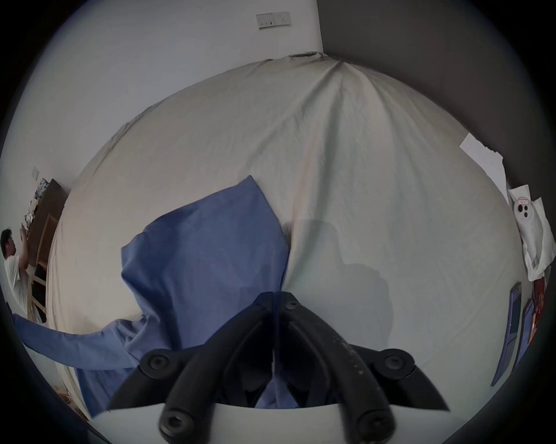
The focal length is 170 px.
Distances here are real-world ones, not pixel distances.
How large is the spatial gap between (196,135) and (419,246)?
14.02 inches

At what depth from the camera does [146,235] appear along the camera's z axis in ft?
0.469

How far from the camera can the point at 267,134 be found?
0.209 m

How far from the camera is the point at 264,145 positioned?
198 millimetres

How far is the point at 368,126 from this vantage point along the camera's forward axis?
0.629 ft

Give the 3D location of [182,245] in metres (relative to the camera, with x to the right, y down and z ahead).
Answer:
(-0.097, 0.023, 0.149)

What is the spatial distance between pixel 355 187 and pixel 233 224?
0.122 metres

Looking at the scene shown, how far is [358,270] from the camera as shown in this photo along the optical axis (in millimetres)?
115

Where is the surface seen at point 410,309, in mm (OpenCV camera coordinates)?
(106, 70, 91)

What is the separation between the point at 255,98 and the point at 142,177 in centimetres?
27.8

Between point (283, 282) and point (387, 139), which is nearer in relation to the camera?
point (283, 282)

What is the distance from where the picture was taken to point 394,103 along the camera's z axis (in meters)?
0.229

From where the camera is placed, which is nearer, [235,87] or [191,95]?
[235,87]

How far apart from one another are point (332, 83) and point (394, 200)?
0.347 m

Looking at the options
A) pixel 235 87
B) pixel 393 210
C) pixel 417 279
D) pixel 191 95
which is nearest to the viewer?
pixel 417 279

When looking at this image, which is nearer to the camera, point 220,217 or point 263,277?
point 263,277

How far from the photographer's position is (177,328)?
0.116 metres

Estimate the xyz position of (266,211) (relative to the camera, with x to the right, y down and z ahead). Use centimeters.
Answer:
(-1.0, -1.0, 14.8)

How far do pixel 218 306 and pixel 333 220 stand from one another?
123 mm

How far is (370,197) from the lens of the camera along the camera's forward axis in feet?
0.461

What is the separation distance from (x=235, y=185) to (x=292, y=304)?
13.5cm

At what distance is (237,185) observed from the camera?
0.557ft

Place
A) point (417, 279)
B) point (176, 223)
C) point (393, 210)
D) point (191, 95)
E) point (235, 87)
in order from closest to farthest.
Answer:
1. point (417, 279)
2. point (393, 210)
3. point (176, 223)
4. point (235, 87)
5. point (191, 95)
